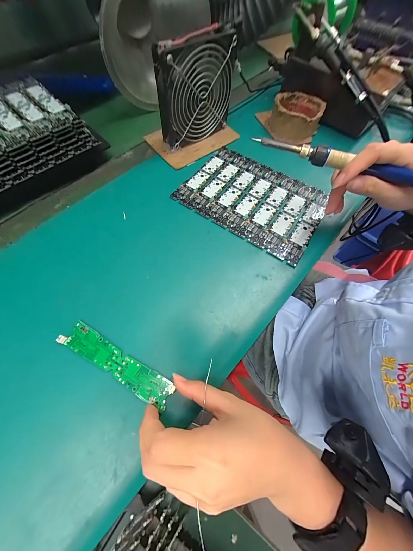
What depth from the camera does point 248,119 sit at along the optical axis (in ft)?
1.32

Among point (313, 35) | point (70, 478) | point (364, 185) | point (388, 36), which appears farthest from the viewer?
point (388, 36)

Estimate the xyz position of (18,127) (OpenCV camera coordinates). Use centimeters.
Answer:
(-23.6, -18.6, 26.0)

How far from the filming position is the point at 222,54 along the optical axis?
27.5cm

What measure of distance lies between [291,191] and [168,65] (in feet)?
0.74

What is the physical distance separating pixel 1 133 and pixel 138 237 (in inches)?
7.87

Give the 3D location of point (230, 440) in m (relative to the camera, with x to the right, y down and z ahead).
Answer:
(0.017, 0.115, 0.144)

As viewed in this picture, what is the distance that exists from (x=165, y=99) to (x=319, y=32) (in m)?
0.28

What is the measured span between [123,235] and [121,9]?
0.35 meters

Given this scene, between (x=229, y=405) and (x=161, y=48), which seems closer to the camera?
(x=229, y=405)

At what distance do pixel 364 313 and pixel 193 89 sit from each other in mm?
356

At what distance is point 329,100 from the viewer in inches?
13.76

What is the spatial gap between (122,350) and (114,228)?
165 millimetres

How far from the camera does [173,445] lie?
0.14 metres

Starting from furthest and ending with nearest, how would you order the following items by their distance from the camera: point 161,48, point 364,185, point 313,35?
point 313,35 > point 161,48 > point 364,185

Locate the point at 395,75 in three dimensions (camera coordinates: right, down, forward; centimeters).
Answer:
(31.0, -32.7, 33.9)

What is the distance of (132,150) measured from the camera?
1.142 feet

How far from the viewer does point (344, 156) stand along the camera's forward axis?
0.21 meters

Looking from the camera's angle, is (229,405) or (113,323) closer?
(229,405)

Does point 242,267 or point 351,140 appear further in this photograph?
point 351,140

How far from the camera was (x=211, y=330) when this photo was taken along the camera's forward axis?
0.792ft

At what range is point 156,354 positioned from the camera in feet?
0.72

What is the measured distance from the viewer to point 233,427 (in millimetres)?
154
